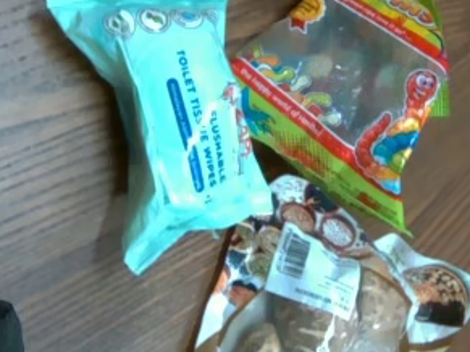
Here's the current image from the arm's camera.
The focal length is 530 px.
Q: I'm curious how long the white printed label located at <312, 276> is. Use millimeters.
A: 46 millimetres.
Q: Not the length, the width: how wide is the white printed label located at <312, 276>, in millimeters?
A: 31 millimetres.
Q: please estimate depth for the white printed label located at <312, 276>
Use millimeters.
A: 275 millimetres.
